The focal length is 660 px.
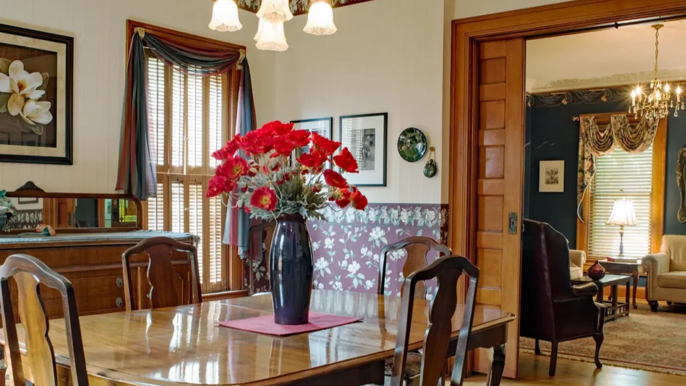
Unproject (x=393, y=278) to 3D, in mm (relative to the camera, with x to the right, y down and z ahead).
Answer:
(367, 617, 4771)

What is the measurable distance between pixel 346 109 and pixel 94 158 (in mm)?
1930

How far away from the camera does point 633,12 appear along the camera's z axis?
3915mm

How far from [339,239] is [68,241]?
85.4 inches

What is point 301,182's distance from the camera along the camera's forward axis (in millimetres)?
2245

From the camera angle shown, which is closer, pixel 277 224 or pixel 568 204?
pixel 277 224

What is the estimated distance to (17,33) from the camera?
3.95 meters

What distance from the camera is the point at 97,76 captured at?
14.3ft

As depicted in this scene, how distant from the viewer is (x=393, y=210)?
4807 millimetres

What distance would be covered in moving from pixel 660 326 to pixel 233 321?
5.67 m

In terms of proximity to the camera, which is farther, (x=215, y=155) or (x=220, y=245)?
(x=220, y=245)

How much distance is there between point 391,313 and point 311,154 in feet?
2.59

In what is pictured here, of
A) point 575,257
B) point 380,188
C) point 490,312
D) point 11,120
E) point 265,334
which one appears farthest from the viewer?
point 575,257

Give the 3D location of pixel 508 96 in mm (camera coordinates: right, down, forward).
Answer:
(1114, -645, 4445)

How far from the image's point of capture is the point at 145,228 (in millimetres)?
4633

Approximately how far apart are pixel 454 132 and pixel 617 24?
1209mm

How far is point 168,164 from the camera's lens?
191 inches

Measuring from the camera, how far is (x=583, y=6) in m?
4.09

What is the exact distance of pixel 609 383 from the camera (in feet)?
14.5

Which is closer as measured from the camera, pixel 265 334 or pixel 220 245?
pixel 265 334

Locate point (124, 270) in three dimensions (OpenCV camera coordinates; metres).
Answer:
(-0.91, 0.32, 2.74)

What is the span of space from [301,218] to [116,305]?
2.07 m

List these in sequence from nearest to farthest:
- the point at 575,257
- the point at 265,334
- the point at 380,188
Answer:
the point at 265,334 → the point at 380,188 → the point at 575,257
